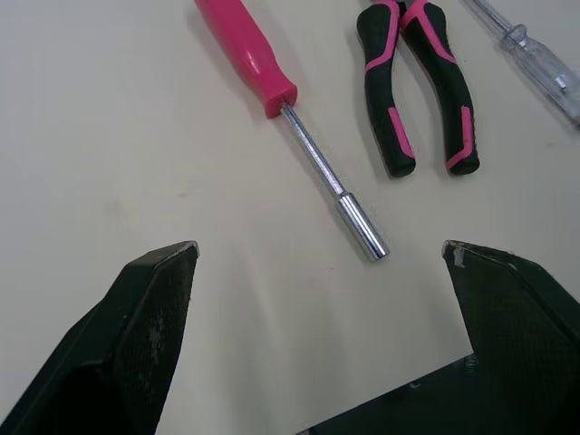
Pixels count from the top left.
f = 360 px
The z-distance from the camera to point (266,207) is 6.7 inches.
For point (351,95) versus point (472,285), closer to the camera is point (472,285).
The camera depth at point (410,96) is 7.5 inches.
The straight-line distance between point (410,96) and point (526,364) is 6.1 inches.
